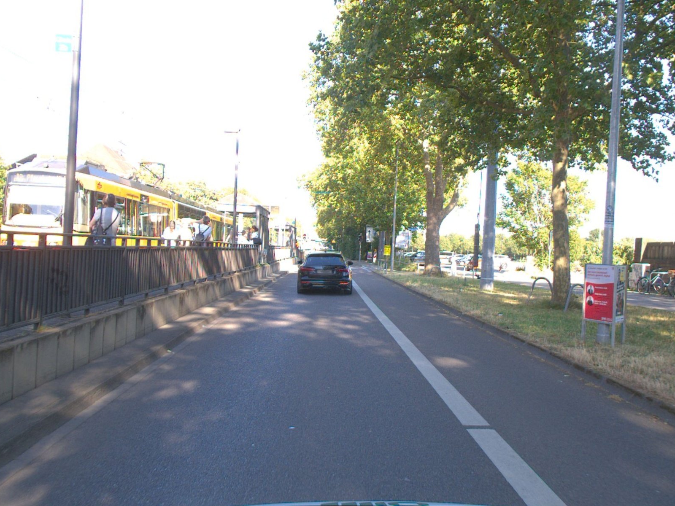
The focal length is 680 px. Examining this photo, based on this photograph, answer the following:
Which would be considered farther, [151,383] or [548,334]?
[548,334]

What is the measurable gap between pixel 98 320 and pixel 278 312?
26.1ft

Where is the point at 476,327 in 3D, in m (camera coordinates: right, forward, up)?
(2.81, 13.73, -1.42)

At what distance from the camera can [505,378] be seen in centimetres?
830

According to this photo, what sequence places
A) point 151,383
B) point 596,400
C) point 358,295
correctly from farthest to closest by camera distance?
point 358,295 → point 151,383 → point 596,400

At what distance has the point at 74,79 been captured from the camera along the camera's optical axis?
7991 millimetres

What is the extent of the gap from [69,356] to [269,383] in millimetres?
2164

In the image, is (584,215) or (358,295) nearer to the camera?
(358,295)

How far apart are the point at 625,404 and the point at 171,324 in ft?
25.2

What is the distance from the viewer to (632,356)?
30.0 feet

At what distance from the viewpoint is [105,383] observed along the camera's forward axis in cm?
701

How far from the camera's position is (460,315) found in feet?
52.9

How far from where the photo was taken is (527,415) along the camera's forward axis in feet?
21.2

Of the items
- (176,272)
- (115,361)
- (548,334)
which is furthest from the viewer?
(176,272)

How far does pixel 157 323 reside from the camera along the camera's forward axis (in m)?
11.2

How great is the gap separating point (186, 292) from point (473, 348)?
590cm

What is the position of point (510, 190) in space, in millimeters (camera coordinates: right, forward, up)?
(15197, 59852, 5239)

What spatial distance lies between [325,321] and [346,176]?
6474 centimetres

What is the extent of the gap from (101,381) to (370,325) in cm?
723

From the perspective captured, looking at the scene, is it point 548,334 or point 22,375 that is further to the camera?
point 548,334

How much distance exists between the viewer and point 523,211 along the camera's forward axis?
6299 centimetres

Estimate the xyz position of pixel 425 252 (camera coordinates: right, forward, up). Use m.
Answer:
(5.15, 39.74, 0.01)

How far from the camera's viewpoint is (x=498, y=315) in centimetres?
1429
